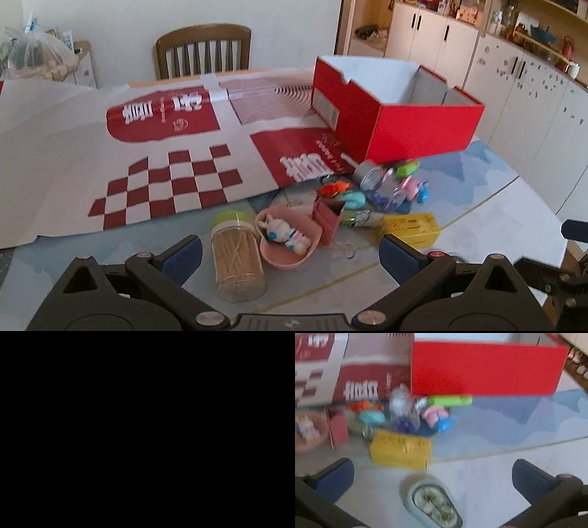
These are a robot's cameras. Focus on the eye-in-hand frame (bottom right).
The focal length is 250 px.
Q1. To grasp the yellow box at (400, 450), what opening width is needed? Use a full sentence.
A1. A gripper closing on the yellow box at (400, 450) needs an opening of about 4.1 centimetres.

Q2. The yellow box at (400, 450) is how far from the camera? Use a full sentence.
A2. The yellow box at (400, 450) has a depth from the camera of 29.9 centimetres.

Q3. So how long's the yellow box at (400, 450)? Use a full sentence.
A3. At full length, the yellow box at (400, 450) measures close to 7.6 centimetres.

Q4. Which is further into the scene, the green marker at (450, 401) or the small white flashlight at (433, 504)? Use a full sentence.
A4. Between the green marker at (450, 401) and the small white flashlight at (433, 504), the object deeper in the scene is the green marker.

